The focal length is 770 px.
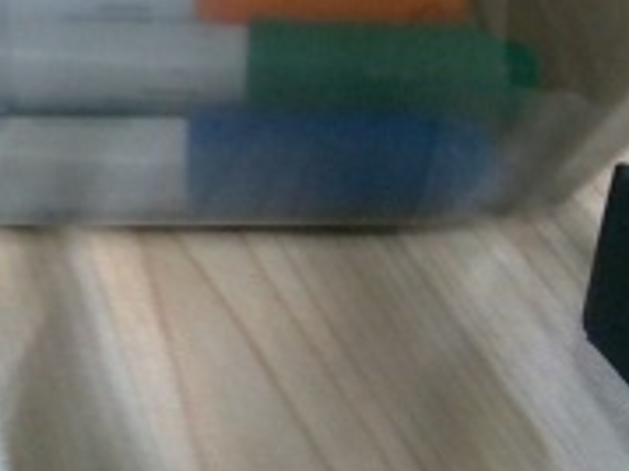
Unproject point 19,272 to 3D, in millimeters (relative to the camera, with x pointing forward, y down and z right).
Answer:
(119, 6, -48)

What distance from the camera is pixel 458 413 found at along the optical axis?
11.9 cm

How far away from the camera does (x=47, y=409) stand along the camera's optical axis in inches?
4.35

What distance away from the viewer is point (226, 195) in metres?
0.12

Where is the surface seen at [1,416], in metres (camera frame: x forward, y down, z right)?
(0.109, 0.027, -0.046)

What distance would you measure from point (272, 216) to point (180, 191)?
0.051ft

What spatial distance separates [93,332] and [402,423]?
4.8 cm

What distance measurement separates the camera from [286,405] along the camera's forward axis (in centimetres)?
11.6

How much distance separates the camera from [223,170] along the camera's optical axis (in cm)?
11.8

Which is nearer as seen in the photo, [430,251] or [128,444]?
[128,444]

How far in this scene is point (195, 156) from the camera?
4.60 inches

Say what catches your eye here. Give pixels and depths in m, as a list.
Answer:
- worktop [307, 448]: 0.113 m

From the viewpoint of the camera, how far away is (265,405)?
0.12 meters

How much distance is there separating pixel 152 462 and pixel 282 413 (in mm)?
20

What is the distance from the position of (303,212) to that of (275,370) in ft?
0.08

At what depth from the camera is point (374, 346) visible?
12.2 centimetres
